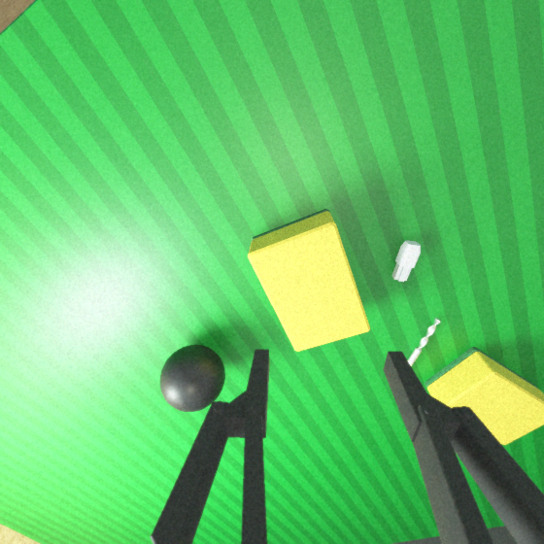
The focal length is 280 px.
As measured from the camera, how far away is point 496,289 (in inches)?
10.90

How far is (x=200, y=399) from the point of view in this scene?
10.79 inches

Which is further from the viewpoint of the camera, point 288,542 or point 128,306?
point 288,542

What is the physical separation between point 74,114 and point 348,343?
32.4 cm

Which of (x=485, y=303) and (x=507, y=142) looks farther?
(x=485, y=303)

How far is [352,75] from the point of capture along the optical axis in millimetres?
199

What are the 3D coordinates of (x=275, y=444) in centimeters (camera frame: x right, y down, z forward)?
(0.5, 24.9, 41.2)

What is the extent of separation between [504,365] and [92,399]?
0.51 m

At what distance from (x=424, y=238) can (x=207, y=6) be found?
238 millimetres

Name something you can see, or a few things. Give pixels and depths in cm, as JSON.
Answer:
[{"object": "plug", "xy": [406, 259], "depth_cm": 25.0}, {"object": "ball", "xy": [192, 378], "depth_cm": 27.1}, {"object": "sponge", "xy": [309, 281], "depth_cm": 23.5}]

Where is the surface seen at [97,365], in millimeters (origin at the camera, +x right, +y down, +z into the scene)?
(-212, 114, 347)

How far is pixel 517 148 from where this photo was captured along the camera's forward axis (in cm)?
21.7

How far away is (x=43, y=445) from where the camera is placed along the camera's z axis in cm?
43.4

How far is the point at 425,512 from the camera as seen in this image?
0.49m

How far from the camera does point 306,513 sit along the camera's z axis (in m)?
0.51

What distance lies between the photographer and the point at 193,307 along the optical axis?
30.0cm

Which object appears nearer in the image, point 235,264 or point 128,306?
point 235,264

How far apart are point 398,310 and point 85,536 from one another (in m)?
0.79
